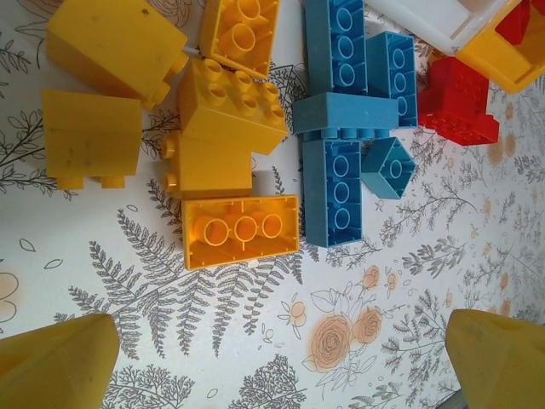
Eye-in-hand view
Query: Is the distance from the camera to the spot at [264, 30] greater than the distance to the white bin at [426, 21]?
1. Yes 2. No
Result: 2
Query: distance camera the orange-yellow bin at [502, 64]
1. 2540 mm 2. 588 mm 3. 1222 mm 4. 283 mm
Result: 4
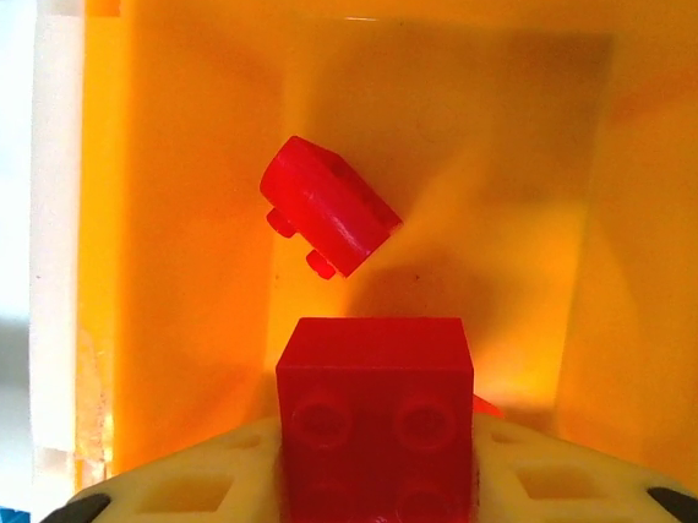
Query: Is the distance from the camera to the orange-yellow bin at [183, 207] greater than the distance to the red lego at [375, 403]?
1. Yes 2. No
Result: 1
Query: distance camera the spot at [322, 256]
1. 455 mm 2. 192 mm 3. 296 mm 4. 125 mm
Result: 4
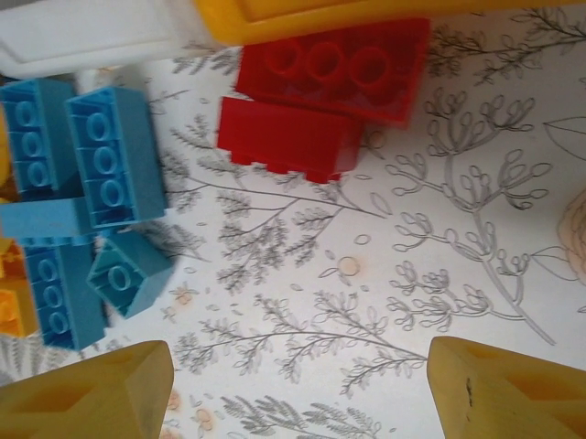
Query: Is the distance from the camera to the spot at [318, 348] greater than the distance to the spot at [200, 337]?
1. Yes 2. No
Result: 2
Query: distance camera the spot at [177, 187]
1. 357 mm 2. 185 mm
Result: 2
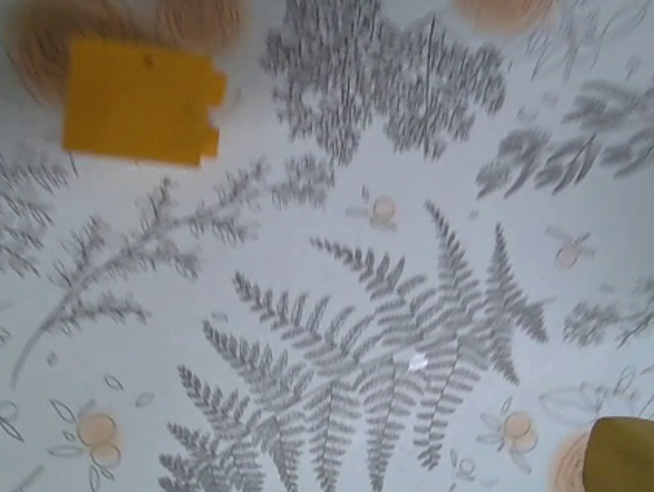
Query: Is the distance from the camera to the yellow brick at [141, 102] greater than the distance to the spot at [379, 416]?
1. No 2. Yes
Result: 1
Query: distance camera the spot at [102, 486]
1. 437 mm 2. 207 mm
Result: 2
